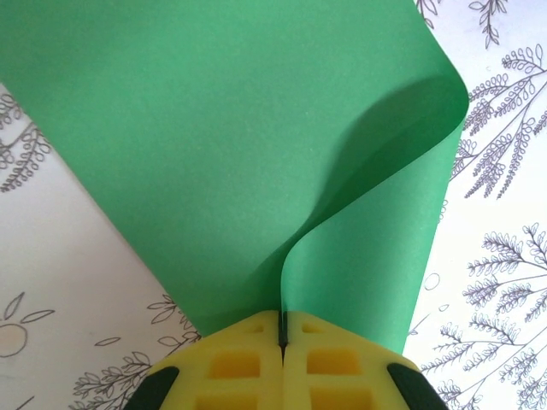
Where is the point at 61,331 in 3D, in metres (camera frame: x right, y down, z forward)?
(-0.052, 0.031, 0.080)

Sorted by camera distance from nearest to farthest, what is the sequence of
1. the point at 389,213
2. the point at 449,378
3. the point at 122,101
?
the point at 122,101, the point at 389,213, the point at 449,378

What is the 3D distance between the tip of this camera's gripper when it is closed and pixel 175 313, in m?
0.030

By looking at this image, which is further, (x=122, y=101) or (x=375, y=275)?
(x=375, y=275)

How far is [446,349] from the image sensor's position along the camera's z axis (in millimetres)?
118

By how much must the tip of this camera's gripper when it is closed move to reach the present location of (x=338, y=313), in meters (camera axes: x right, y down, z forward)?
(0.016, -0.003, 0.003)

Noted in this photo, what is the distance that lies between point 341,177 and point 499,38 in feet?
0.221

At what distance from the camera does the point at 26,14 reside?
0.221 feet

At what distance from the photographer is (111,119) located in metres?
0.075

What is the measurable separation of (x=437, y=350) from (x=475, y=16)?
10.9 centimetres

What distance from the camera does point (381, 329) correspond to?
0.102 metres

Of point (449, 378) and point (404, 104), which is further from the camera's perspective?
point (449, 378)

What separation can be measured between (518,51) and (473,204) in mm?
50

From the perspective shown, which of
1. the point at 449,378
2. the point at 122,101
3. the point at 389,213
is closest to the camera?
the point at 122,101

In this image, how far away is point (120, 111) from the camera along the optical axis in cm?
7.5

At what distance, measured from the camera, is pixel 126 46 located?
73mm

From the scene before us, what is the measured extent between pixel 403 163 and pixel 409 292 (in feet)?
0.133

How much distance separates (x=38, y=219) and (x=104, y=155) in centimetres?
2.1

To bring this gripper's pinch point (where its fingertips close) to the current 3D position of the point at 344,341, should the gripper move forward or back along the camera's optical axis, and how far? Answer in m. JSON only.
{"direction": "back", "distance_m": 0.022}

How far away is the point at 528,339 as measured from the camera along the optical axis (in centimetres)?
12.9

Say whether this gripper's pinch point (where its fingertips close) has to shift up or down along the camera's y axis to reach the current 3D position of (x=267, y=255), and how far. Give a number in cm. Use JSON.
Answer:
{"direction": "up", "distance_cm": 2.1}

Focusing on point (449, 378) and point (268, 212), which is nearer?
point (268, 212)

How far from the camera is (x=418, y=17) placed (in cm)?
9.1

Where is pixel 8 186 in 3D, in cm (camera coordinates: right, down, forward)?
(-5.9, -0.4, 7.2)

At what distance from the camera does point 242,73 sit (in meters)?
0.081

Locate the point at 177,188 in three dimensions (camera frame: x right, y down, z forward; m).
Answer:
(-0.024, -0.004, 0.081)

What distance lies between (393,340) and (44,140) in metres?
0.110
